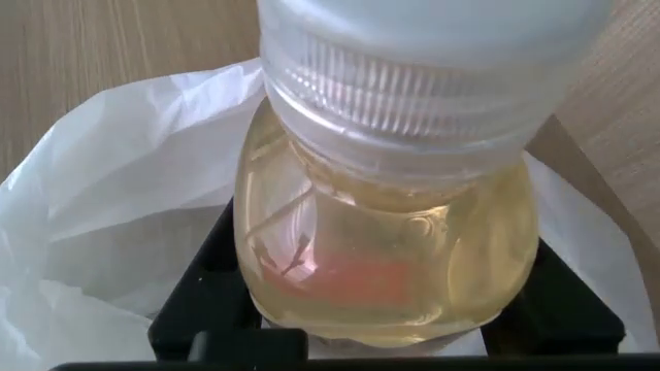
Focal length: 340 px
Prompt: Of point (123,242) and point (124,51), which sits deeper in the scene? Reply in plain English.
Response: Comparing point (123,242) with point (124,51), the object at greater depth is point (124,51).

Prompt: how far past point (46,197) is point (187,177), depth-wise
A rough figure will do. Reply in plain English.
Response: From the camera, point (187,177) is more distant than point (46,197) by 56 mm.

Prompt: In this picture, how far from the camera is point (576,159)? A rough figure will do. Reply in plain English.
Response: The camera depth at point (576,159) is 302 mm.

